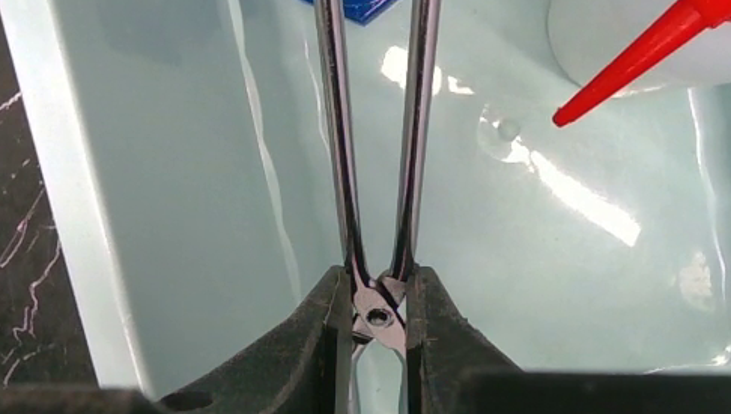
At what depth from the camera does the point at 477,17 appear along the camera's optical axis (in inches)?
10.07

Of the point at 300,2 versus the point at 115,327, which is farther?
the point at 300,2

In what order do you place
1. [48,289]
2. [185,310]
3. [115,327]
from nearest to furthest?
[115,327], [185,310], [48,289]

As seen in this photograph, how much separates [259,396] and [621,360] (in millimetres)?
229

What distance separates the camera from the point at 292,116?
10.38 inches

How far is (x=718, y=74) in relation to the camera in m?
0.16

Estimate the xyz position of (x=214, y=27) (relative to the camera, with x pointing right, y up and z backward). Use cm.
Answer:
(-4.9, 5.8, -21.6)

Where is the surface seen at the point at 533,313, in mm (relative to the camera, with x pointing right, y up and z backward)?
(70, -45, -268)

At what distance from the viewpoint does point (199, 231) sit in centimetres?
18.1

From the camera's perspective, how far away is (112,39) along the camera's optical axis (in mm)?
149

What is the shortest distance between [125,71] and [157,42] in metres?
0.02

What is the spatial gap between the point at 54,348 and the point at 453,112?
8.05 inches

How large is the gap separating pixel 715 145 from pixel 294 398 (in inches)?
9.02

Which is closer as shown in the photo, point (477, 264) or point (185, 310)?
point (185, 310)

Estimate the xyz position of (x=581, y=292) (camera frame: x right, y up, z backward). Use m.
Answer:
(0.090, -0.036, -0.265)

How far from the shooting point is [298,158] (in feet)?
0.87

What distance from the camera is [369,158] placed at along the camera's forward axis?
0.26 meters

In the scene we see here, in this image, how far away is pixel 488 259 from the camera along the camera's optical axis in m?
0.27

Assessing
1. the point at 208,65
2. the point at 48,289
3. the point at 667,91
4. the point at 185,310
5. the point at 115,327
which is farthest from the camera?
the point at 48,289

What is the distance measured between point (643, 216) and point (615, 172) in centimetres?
2.1

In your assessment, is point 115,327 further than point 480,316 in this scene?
No

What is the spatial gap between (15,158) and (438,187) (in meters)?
0.18

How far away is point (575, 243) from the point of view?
262 mm
